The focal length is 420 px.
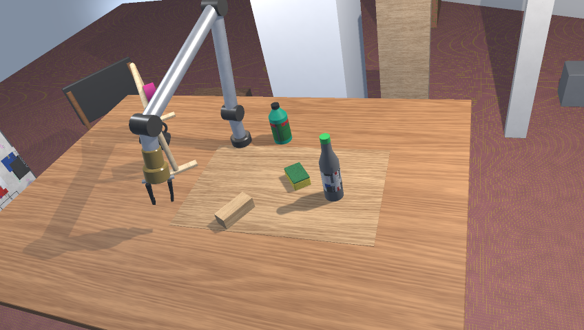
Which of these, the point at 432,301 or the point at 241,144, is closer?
the point at 432,301

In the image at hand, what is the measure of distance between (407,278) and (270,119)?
751mm

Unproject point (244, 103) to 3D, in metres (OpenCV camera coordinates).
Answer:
(-0.210, -0.274, 1.874)

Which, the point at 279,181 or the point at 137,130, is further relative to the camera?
the point at 279,181

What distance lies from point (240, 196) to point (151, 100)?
39.7 cm

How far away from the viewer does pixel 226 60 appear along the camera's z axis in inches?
56.80

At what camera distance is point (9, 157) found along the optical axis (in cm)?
238.9

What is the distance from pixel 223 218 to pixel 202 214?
0.12m

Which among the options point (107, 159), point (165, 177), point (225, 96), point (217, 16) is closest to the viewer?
point (165, 177)

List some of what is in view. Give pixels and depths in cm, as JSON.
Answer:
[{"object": "block", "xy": [234, 210], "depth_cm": 129.6}, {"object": "bottle", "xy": [330, 170], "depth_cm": 122.5}, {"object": "sponge", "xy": [297, 176], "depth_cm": 137.2}]

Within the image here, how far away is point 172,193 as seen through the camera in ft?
4.17

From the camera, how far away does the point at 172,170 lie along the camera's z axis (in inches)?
61.63

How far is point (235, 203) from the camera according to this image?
1319 millimetres

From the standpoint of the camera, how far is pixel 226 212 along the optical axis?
129.7cm

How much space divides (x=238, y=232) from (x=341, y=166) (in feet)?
1.36

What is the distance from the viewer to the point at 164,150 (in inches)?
58.88

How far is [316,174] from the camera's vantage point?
141.9 centimetres

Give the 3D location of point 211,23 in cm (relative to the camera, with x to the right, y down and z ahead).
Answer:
(-25.7, -44.9, 133.5)
